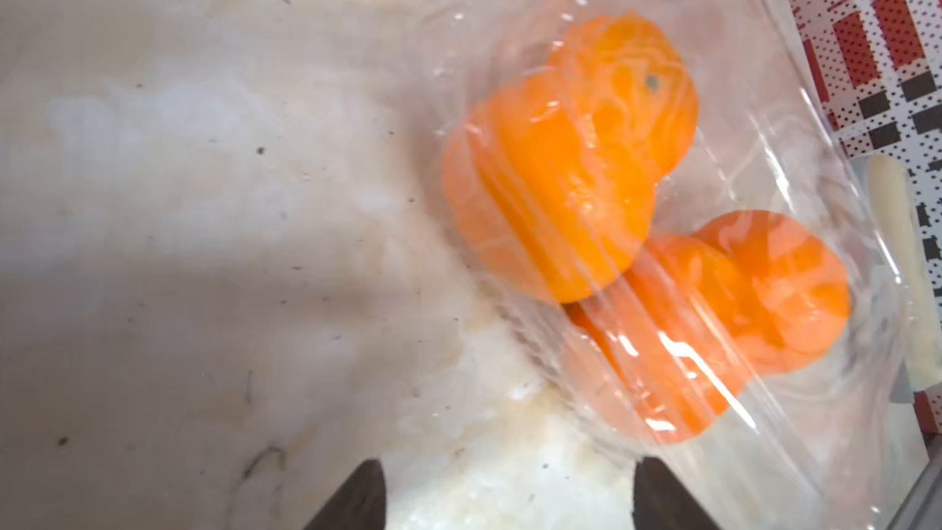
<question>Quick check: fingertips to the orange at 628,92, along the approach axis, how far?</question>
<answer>83 mm</answer>
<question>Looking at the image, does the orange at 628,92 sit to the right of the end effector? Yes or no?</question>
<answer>yes</answer>
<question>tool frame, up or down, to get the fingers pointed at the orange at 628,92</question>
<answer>up</answer>
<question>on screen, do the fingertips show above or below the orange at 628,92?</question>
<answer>below</answer>
